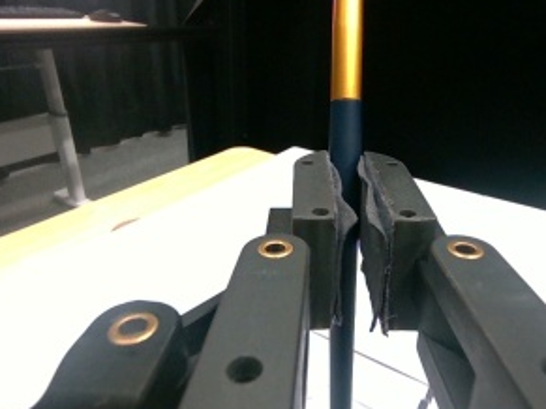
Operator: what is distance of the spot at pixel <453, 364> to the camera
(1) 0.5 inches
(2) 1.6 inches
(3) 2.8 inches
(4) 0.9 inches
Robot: 3
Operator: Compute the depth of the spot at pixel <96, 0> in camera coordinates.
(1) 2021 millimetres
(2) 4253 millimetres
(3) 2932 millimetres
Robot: 1
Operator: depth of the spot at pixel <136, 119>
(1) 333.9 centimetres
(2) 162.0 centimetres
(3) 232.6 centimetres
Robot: 3
